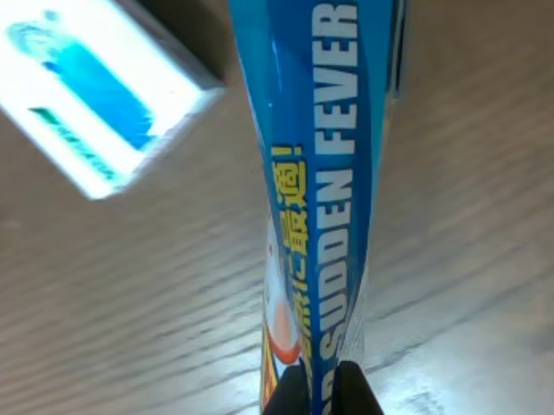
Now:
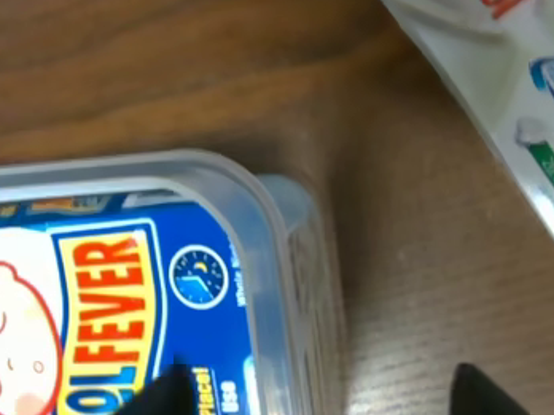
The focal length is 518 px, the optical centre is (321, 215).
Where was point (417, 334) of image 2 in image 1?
[49, 298]
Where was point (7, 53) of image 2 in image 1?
out of view
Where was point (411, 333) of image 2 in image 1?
[43, 297]
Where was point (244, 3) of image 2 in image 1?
out of view
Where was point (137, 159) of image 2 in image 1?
out of view
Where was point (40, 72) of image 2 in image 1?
out of view
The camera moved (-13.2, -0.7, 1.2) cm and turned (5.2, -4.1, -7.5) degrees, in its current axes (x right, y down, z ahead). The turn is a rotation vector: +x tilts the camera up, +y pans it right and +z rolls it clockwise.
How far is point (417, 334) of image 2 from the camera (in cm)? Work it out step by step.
In image 1: (49, 298)
Lens distortion: small
Without the rotation = (49, 298) rotated by (-5.2, 4.1, 7.5) degrees = (80, 310)
Disparity in x = 80 − 417 = -337 px
Pixels from centre = 80 − 321 = -241 px
Depth = (focal length × move right − pixels from centre × move ahead) / disparity = (518 × (-13.2) − (-241) × 1.2) / (-337) = (-6837.6 − (-289.2)) / (-337) = -6548.4 / (-337) = 19.4 cm
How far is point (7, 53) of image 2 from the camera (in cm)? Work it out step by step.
In image 1: out of view, so can't triangulate
Depth ≈ 20.5 cm
